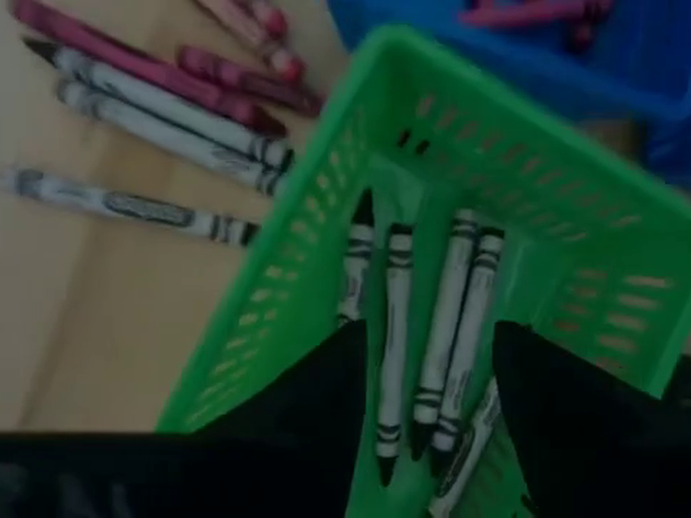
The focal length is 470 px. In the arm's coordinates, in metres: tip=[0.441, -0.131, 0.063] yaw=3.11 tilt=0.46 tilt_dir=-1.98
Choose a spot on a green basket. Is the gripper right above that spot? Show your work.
Green basket: at (619, 246)
Going straight down, the gripper lands at: (394, 330)
Error right in the image ≈ 0.071 m
Error up in the image ≈ 0.027 m
Image right, in the arm's axes = (cos(yaw), sin(yaw)) = (cos(3.11), sin(3.11)) = (-1.000, 0.032)
Image up, in the arm's axes = (-sin(yaw), cos(yaw)) = (-0.032, -1.000)
Move = error right * image right + error up * image up = 0.071 * (-1.000, 0.032) + 0.027 * (-0.032, -1.000) = (-0.072, -0.025) m
Target = tip + move = (0.441, -0.131) + (-0.072, -0.025) = (0.369, -0.156) m
Length of the move = sqrt((-0.072)^2 + (-0.025)^2) = 0.076 m
Lined up (within 0.02 m)? 0.076 >= 0.02, so no
